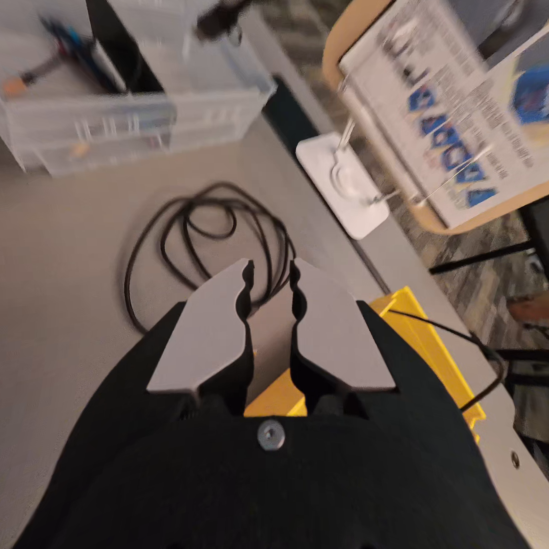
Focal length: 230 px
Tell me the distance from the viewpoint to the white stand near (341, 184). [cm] 46.9 cm
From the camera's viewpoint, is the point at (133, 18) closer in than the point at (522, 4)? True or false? false
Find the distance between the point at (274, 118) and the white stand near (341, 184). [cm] 18.3 cm
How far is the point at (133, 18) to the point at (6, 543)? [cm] 58.0 cm
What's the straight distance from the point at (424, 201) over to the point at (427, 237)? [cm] 204.8 cm
